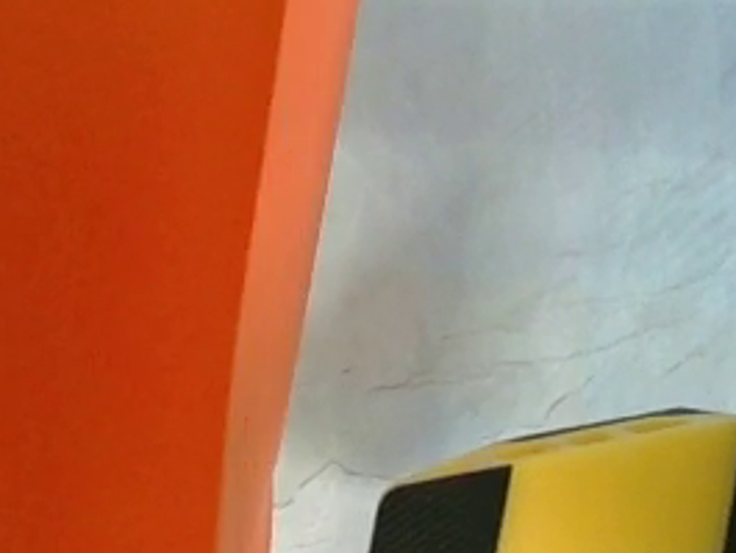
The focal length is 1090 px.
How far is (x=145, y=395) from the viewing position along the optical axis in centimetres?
15.7

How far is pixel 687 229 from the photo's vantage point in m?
0.349

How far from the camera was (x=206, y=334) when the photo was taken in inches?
6.53

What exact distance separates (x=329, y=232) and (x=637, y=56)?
137 mm

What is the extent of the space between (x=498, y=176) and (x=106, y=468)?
0.124 metres

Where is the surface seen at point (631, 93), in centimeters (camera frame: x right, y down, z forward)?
(6.8, -4.8, 29.8)

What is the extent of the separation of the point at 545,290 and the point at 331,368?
87 millimetres

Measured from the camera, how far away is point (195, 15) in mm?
156

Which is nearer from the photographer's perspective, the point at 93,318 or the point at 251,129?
the point at 93,318

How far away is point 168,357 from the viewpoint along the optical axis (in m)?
0.160

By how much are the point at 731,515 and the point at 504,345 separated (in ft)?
0.275

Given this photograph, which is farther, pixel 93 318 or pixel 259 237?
pixel 259 237

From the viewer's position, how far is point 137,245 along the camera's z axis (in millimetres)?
152

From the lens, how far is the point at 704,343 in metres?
0.377

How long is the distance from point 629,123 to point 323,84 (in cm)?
13.6

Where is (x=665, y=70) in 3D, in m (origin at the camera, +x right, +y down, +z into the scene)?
(0.082, -0.057, 0.316)

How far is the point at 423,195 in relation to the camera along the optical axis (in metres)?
0.221

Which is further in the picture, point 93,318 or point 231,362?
point 231,362

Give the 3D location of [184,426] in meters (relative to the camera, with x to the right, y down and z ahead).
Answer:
(-0.028, 0.023, 0.164)

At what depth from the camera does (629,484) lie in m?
0.179

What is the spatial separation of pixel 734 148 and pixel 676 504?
0.718 ft
